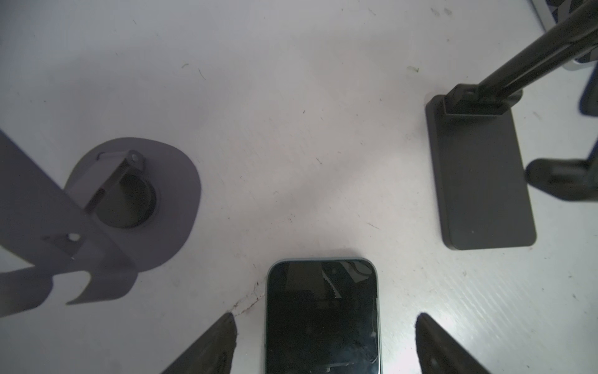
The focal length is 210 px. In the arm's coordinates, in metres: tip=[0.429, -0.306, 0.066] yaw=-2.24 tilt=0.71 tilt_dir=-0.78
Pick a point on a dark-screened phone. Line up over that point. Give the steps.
Dark-screened phone: pixel (322, 317)
Where the gripper would land: (310, 298)
Gap right in the image ≈ 0.008 m
Gap up in the image ≈ -0.010 m
Image right, in the arm's axes = (cos(yaw), sin(yaw)) = (cos(-2.24), sin(-2.24)) = (-0.620, -0.784)
Image up, in the arm's axes = (-sin(yaw), cos(yaw)) = (0.784, -0.620)
Move = gap right × image right + gap up × image up = 0.008 × (-0.620, -0.784) + (-0.010) × (0.784, -0.620) = (-0.013, 0.000) m
Target = tip + move = (0.429, -0.306) + (-0.013, 0.000) = (0.416, -0.306) m
Distance to move = √((-0.013)² + 0.000²) = 0.013 m
Already lined up (within 0.02 m)? 0.013 < 0.02, so yes
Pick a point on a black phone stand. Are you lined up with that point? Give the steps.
Black phone stand: pixel (478, 175)
Where the gripper would land: (310, 298)
Gap right in the image ≈ 0.132 m
Gap up in the image ≈ 0.081 m
Image right, in the arm's axes = (cos(yaw), sin(yaw)) = (cos(-2.24), sin(-2.24)) = (-0.620, -0.784)
Image up, in the arm's axes = (-sin(yaw), cos(yaw)) = (0.784, -0.620)
Move = gap right × image right + gap up × image up = 0.132 × (-0.620, -0.784) + 0.081 × (0.784, -0.620) = (-0.018, -0.154) m
Target = tip + move = (0.429, -0.306) + (-0.018, -0.154) = (0.411, -0.460) m
Distance to move = √((-0.018)² + (-0.154)²) = 0.155 m
Lined up (within 0.02 m)? 0.155 ≥ 0.02, so no
